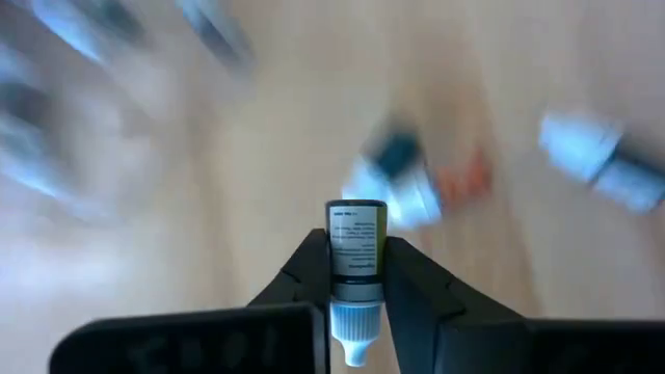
distance from camera to the bottle at (356, 249)? A rough figure will do. Approx. 9 cm
